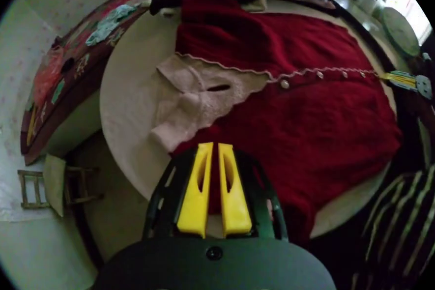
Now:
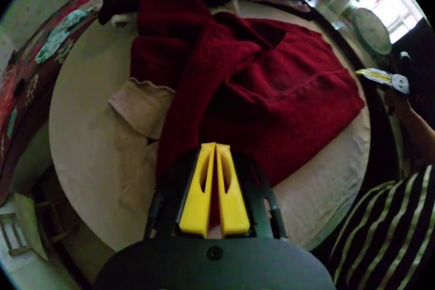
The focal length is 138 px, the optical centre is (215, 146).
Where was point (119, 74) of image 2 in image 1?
[166, 51]
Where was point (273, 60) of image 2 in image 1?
[293, 45]
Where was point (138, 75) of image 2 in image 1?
[181, 50]
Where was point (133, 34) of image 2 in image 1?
[178, 22]
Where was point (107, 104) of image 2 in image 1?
[155, 69]
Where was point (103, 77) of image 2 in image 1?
[154, 53]
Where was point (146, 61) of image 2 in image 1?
[188, 40]
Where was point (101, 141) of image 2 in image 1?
[146, 95]
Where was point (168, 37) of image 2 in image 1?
[206, 24]
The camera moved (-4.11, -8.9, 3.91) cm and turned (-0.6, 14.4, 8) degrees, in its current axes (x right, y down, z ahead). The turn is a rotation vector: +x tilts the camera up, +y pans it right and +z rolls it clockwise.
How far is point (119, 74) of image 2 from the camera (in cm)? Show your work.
Match in image 1: (166, 51)
Lens distortion: too large to triangulate
Depth ≈ 22.8 cm
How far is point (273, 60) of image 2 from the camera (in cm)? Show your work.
Match in image 1: (293, 45)
Lens distortion: too large to triangulate
Depth ≈ 26.6 cm
